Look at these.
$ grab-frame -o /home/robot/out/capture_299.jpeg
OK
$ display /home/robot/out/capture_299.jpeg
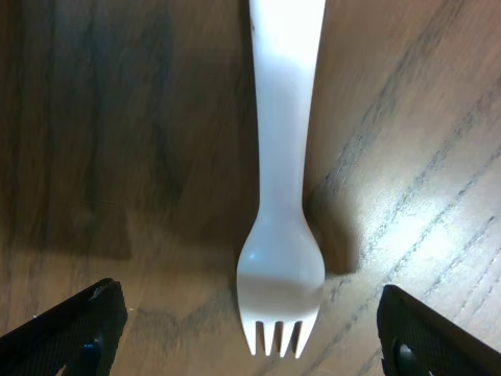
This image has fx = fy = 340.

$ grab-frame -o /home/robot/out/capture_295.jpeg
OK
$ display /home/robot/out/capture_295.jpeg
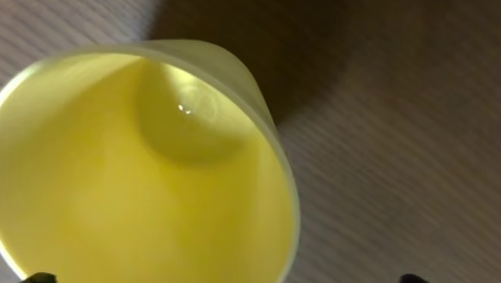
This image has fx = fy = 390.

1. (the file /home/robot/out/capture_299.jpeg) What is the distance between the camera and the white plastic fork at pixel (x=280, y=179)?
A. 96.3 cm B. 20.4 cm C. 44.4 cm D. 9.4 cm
D.
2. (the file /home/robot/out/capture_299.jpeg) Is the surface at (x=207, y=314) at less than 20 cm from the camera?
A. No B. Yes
B.
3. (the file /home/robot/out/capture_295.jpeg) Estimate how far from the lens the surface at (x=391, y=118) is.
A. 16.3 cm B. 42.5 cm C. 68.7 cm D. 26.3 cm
A.
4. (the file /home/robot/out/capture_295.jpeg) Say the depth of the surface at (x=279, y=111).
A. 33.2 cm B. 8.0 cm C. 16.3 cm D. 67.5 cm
C.
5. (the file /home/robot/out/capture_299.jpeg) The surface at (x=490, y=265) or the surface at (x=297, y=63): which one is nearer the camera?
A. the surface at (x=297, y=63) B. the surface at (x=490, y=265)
A.
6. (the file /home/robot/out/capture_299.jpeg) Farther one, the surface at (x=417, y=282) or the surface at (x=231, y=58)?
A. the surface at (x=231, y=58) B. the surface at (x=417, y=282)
B.
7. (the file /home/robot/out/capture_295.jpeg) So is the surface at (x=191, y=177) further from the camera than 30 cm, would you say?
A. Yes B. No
B.
